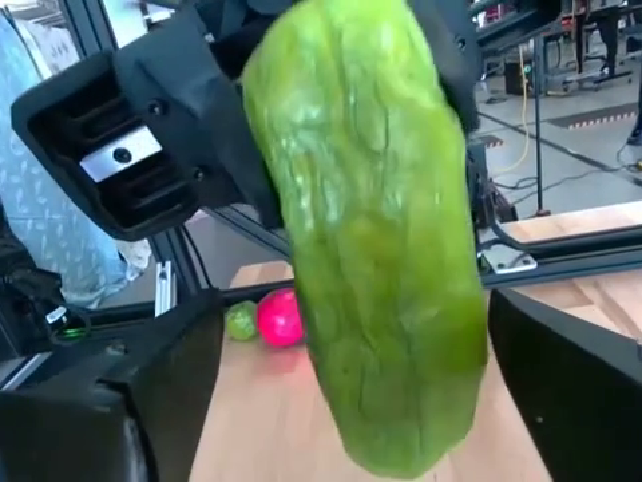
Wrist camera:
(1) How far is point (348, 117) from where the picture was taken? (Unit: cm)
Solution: 7.9
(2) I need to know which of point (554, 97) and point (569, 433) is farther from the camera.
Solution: point (554, 97)
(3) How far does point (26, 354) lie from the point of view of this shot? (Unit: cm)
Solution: 61.5
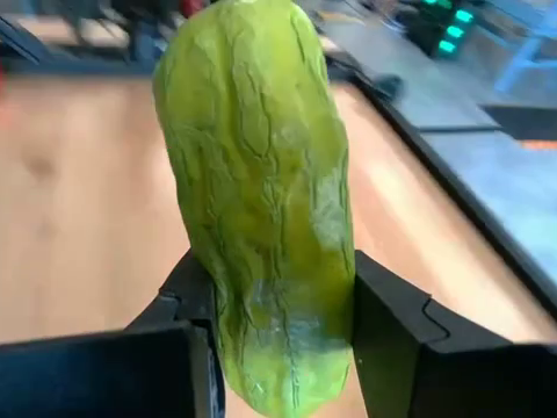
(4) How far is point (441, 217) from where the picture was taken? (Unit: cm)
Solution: 49.2
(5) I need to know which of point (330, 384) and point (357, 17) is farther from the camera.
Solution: point (357, 17)
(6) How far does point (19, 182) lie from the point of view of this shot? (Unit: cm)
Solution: 37.8
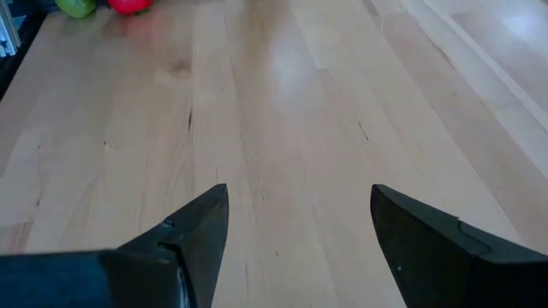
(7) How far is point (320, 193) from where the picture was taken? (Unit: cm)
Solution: 23.0
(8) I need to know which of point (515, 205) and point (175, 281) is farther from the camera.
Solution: point (515, 205)
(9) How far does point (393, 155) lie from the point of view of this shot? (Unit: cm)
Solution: 24.5
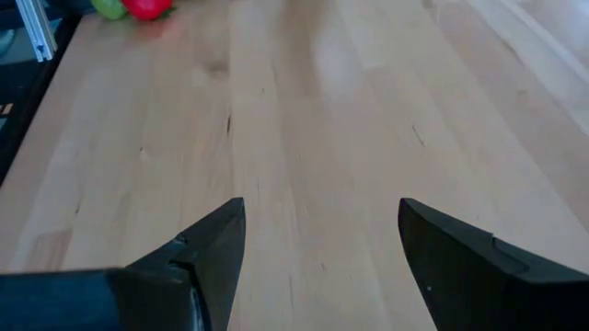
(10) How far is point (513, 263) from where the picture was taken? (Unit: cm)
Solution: 6.3
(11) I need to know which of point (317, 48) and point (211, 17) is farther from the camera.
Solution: point (211, 17)
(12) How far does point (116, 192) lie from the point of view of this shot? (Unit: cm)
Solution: 26.4
